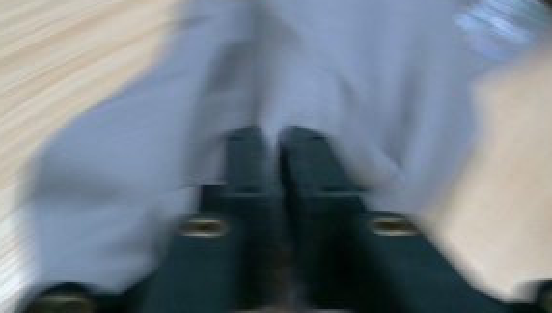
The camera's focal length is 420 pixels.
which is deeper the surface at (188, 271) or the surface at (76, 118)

The surface at (76, 118)

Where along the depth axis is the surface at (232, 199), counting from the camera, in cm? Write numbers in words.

Nine centimetres

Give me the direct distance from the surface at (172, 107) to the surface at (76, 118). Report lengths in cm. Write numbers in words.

Six centimetres

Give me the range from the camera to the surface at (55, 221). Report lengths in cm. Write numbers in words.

Twenty-one centimetres

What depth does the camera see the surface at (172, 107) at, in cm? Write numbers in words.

Twenty-six centimetres

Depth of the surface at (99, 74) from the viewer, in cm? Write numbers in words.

Twenty-eight centimetres

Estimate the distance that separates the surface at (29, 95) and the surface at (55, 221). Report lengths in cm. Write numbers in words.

Ten centimetres

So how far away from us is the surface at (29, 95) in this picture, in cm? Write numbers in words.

Twenty-six centimetres

